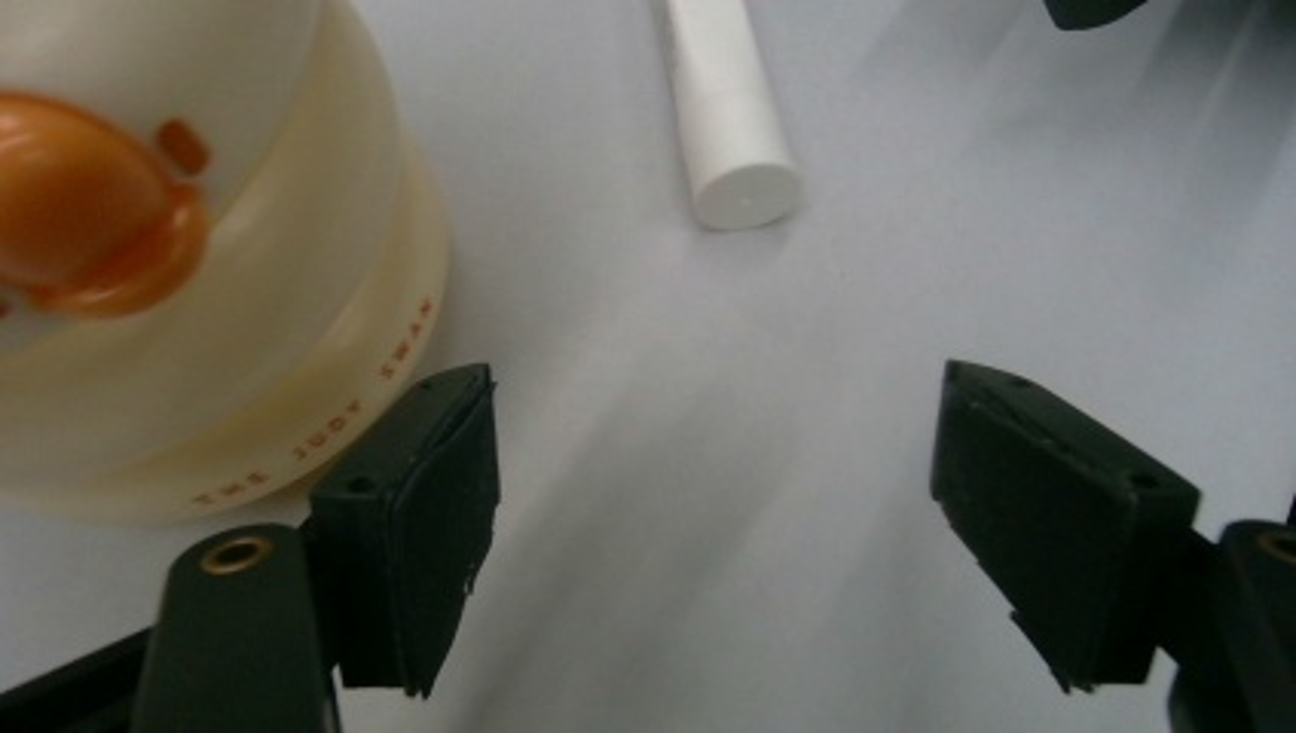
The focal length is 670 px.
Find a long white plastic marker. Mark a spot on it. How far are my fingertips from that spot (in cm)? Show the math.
Where the fingertips would meet: pixel (705, 411), depth ≈ 11.4 cm
Long white plastic marker: pixel (744, 178), depth ≈ 14.5 cm
Ahead = object depth - fingertip depth = 14.5 - 11.4 = 3.1 cm
Right of the fingertips ≈ 1.1 cm
Down from the fingertips ≈ -4.9 cm
Total distance = sqrt(ahead^2 + right^2 + down^2) = sqrt(3.1^2 + 1.1^2 + (-4.9)^2) = 5.9 cm
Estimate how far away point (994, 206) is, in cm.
16.6
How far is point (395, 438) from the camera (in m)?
0.077
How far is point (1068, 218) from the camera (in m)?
0.165
